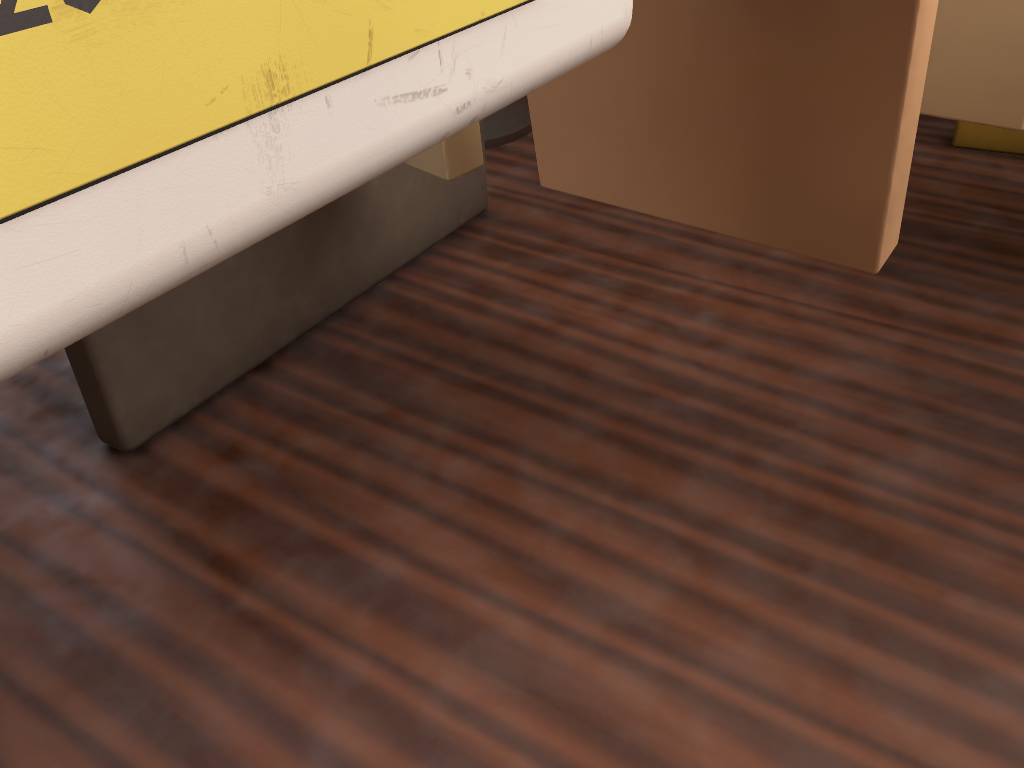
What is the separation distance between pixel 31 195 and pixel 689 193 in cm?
53.2

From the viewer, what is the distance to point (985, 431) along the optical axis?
70.8 centimetres

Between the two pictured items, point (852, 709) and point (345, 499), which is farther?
point (345, 499)

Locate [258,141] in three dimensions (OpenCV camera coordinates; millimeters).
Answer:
(-53, -50, 191)

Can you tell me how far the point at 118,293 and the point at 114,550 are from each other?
0.525m

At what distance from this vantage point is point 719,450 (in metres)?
0.702

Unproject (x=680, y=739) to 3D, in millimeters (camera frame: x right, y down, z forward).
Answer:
(92, 195, 503)

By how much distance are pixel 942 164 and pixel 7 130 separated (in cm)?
118.4

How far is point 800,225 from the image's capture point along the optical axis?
59.4cm

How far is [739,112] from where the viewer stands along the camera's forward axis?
56.8cm

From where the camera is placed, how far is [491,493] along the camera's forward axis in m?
0.672

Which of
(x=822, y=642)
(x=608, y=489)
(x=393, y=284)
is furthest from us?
(x=393, y=284)

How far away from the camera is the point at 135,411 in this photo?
71.3cm

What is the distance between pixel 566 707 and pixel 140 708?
0.810ft

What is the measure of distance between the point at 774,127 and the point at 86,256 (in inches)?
18.88

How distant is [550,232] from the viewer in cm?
102.0

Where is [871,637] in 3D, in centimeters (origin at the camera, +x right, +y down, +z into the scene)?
(21.7, 15.3, 55.4)

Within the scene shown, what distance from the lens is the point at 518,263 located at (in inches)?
37.90

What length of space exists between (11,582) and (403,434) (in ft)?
0.954

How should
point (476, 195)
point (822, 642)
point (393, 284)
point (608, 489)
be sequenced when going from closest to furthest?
point (822, 642) < point (608, 489) < point (393, 284) < point (476, 195)

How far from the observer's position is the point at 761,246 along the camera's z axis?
3.193 feet

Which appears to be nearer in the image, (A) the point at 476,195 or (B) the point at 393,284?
(B) the point at 393,284

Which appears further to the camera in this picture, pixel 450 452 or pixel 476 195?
pixel 476 195
